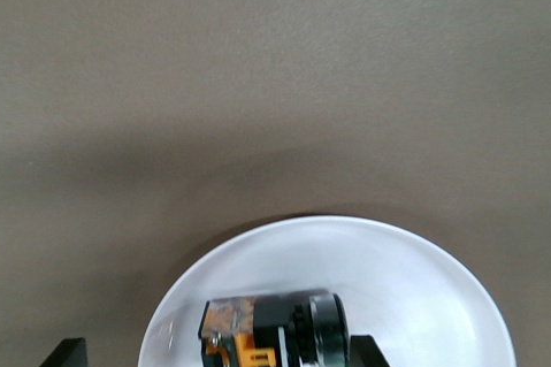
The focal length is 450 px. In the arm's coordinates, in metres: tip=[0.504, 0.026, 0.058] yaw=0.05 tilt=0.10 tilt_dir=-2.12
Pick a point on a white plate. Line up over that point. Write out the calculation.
White plate: pixel (407, 295)
Spot straight below the gripper: (231, 279)
Offset right in the picture ≈ 0.088 m
Offset up in the picture ≈ -0.008 m
Picture right, in the arm's axes = (cos(yaw), sin(yaw)) = (cos(0.05), sin(0.05)) = (0.999, 0.050)
Picture up, in the arm's axes = (-sin(yaw), cos(yaw)) = (-0.050, 0.999)
Move = offset right × picture right + offset up × picture up = 0.088 × (0.999, 0.050) + (-0.008) × (-0.050, 0.999) = (0.088, -0.004) m
New position = tip + move = (0.504, 0.026) + (0.088, -0.004) = (0.592, 0.022) m
Distance to move = √(0.088² + (-0.004)²) = 0.088 m
Lined up already (within 0.02 m)? 0.088 ≥ 0.02, so no
